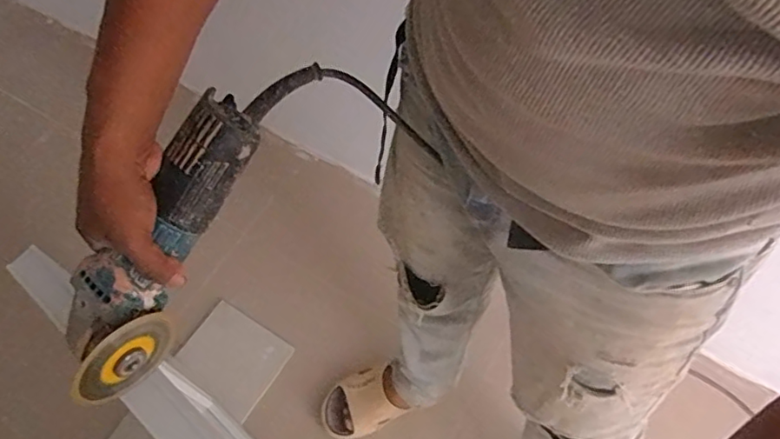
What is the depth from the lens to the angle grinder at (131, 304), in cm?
46.4
